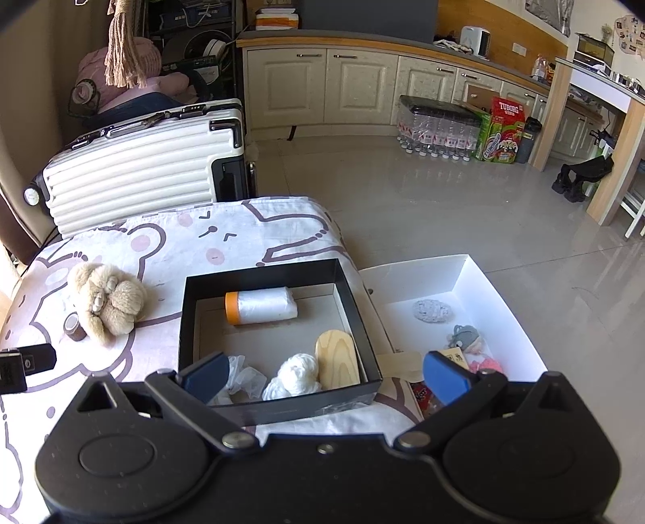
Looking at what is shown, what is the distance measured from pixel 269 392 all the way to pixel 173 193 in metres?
0.46

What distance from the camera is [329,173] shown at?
1067mm

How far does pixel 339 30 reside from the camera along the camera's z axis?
3.198ft

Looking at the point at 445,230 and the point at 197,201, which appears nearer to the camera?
the point at 197,201

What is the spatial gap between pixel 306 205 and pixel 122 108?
1.823ft

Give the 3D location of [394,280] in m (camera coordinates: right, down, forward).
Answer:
(0.131, 0.001, 0.593)

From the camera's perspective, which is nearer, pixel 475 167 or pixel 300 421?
pixel 300 421

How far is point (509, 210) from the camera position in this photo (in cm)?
99.9

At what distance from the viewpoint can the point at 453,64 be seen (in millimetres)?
1143

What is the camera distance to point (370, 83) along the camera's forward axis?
1.18 m

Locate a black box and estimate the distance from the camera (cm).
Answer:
(187, 322), 31.5 cm

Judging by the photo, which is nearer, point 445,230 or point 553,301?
point 553,301

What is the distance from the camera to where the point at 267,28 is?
1.00 metres

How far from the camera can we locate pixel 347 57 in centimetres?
106.7

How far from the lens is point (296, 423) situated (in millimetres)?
297

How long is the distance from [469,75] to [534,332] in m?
1.38

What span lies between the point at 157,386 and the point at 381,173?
3.772 ft

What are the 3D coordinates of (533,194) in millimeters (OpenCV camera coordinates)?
(972, -408, 1148)
